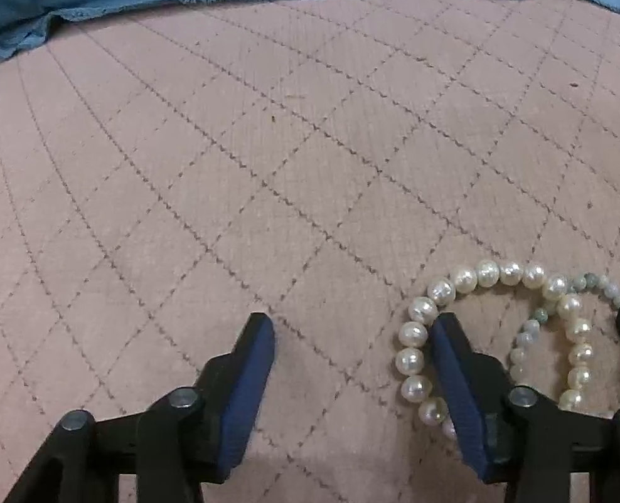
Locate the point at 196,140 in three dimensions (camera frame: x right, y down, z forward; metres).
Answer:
(-0.052, -0.049, 0.164)

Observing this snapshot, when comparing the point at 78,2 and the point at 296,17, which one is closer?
the point at 296,17

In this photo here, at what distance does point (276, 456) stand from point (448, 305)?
2.92 inches

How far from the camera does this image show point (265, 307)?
0.420 feet

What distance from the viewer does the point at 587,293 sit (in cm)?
11.5

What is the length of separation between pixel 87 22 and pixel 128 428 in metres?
0.329

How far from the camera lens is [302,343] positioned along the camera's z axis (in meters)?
0.122

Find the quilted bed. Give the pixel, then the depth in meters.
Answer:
(295, 154), 0.154 meters

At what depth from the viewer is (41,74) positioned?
22.1 centimetres

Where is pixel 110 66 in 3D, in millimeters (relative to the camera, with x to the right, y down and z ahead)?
(-133, -115, 205)

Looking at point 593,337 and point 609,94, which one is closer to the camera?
point 593,337

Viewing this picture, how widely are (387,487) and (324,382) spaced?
0.039 m

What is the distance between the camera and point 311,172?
0.149 m

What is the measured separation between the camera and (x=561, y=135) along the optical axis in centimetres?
14.5

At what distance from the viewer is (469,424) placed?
0.076m

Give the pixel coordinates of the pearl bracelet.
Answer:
(483,273)

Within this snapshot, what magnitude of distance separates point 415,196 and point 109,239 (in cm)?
12.5

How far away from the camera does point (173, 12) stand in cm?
22.7

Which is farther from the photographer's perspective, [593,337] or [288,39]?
[288,39]
